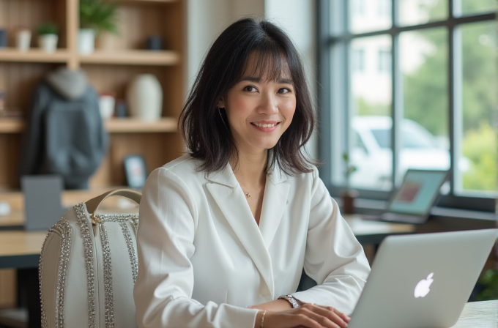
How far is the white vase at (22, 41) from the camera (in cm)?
452.0
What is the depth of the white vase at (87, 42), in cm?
471.5
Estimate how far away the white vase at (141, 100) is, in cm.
496.1
